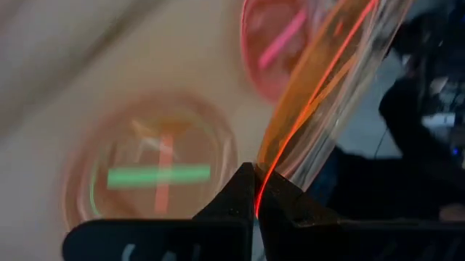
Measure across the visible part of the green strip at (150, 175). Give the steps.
True size ≈ 10.1 cm
Edges: (108, 178), (209, 173)
Apparent size = √((209 - 108)² + (178 - 173)²) = 101 px
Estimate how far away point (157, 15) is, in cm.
18.6
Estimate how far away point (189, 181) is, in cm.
24.3
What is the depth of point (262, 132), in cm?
30.0
